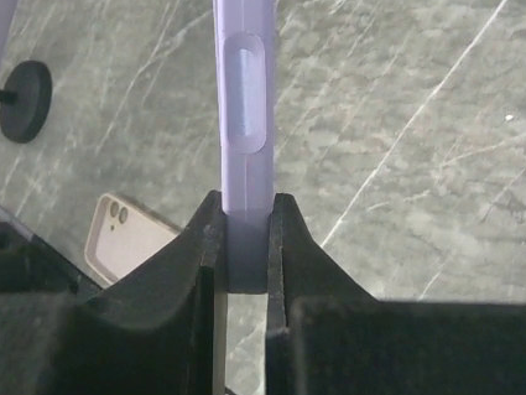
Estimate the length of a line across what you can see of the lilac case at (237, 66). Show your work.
Actual span ≈ 1.3 cm
Edges: (216, 66), (274, 66)
Span in the image = 274 − 216 = 58 px
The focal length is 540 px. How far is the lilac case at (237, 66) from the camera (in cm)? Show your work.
Distance from the camera = focal length × actual span / span in the image = 540 × 1.3 / 58 = 12.1 cm
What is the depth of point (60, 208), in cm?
61.1
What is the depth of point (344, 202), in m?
0.379
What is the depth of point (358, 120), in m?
0.384
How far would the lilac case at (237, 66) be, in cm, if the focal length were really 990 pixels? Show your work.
Distance from the camera = focal length × actual span / span in the image = 990 × 1.3 / 58 = 22.2 cm
